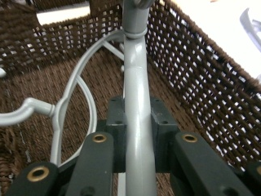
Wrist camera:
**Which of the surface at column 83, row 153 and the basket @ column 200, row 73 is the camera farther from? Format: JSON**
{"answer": "basket @ column 200, row 73"}

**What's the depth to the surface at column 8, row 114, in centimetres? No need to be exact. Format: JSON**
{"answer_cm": 14}

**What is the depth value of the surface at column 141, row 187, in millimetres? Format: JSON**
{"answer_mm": 75}

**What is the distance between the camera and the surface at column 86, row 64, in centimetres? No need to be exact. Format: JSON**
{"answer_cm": 31}

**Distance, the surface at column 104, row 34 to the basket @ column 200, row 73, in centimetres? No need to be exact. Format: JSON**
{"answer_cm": 18}

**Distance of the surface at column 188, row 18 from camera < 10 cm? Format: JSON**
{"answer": false}

